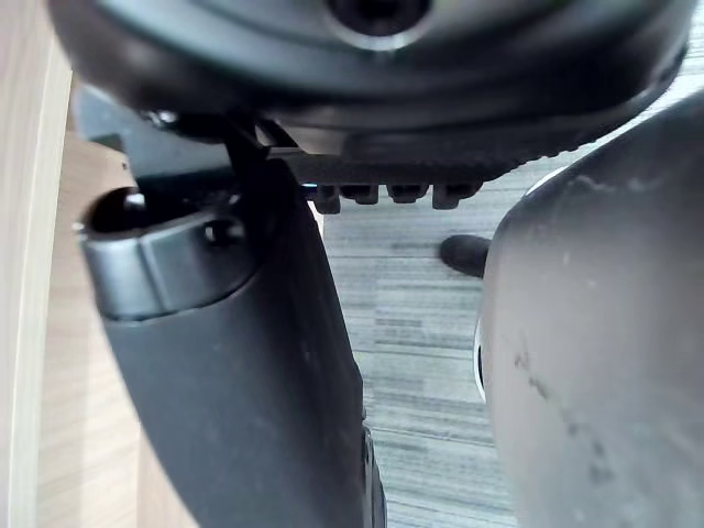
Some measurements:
**Which is farther from the spot the photo was taken from, the spot at pixel (x=290, y=226) or the spot at pixel (x=421, y=295)?**
spot at pixel (x=421, y=295)

**how much further is the spot at pixel (x=39, y=70) than the spot at pixel (x=261, y=501) from the cam
Give it in m. Round it.**
0.18

**Camera distance of the spot at pixel (x=428, y=345)? Give it in m. Round it.**
0.56

**Is the spot at pixel (x=451, y=386) more in the foreground than the spot at pixel (x=672, y=40)?**
No

**what's the real distance the spot at pixel (x=421, y=295) to the spot at pixel (x=261, y=501)
Give it in m. Round it.**
0.51

